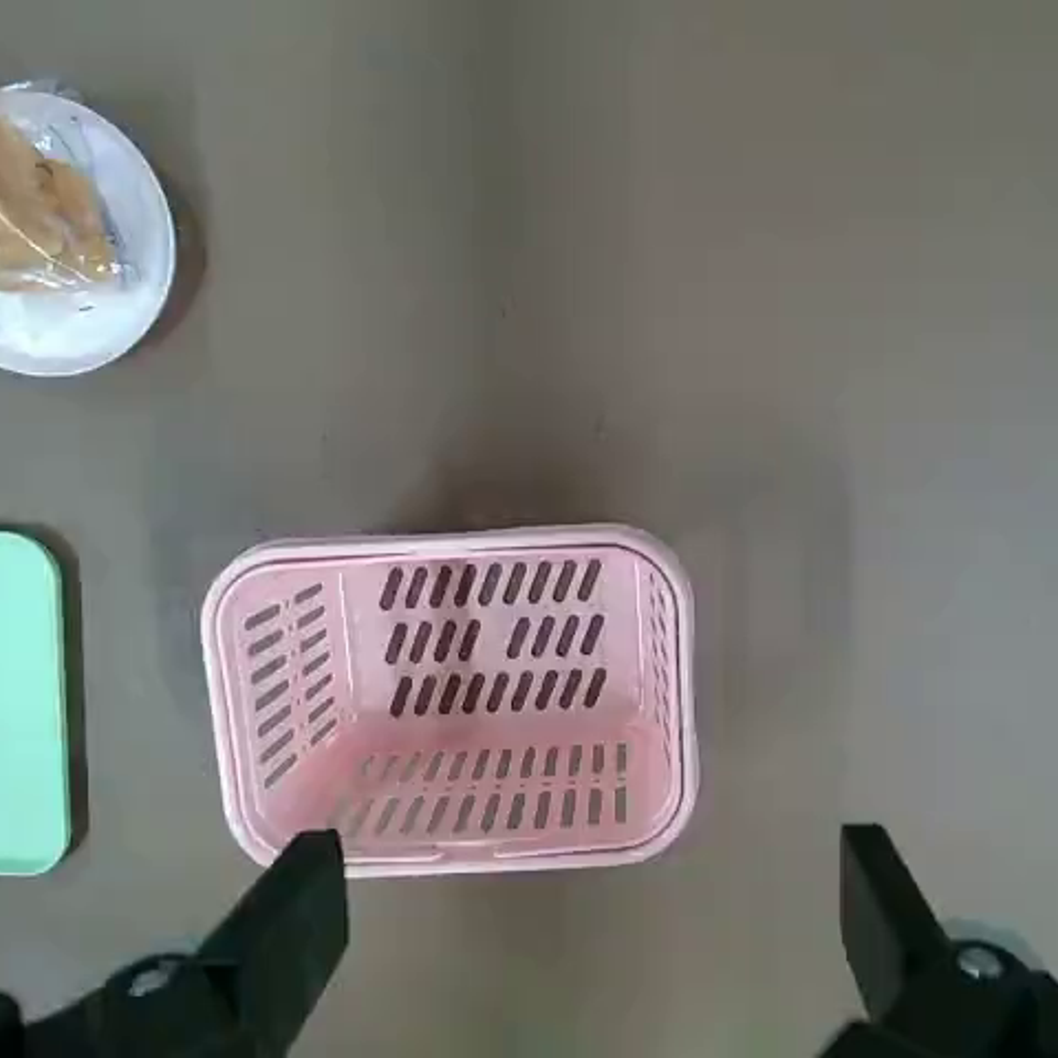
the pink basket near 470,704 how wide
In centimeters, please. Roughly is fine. 19 cm.
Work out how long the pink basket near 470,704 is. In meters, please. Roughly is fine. 0.27 m.
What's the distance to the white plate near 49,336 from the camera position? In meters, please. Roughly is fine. 0.59 m.
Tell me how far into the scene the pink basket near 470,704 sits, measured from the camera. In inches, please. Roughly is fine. 25 in.
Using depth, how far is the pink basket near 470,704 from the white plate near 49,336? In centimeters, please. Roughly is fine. 39 cm.
